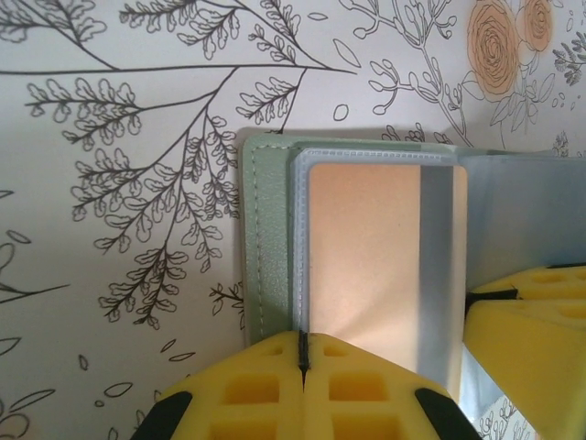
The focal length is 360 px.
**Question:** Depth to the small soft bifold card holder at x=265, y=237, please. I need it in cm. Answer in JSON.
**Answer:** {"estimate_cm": 9.0}

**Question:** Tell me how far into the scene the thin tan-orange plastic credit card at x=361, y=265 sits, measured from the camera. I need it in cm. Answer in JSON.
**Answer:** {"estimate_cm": 10.4}

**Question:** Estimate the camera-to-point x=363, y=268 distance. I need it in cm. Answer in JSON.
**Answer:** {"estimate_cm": 10.5}

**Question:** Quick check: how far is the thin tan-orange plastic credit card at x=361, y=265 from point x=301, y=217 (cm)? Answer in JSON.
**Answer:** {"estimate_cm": 2.5}

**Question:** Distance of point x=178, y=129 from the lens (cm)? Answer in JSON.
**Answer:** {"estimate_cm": 7.9}

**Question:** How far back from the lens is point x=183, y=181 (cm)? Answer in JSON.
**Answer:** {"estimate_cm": 8.0}

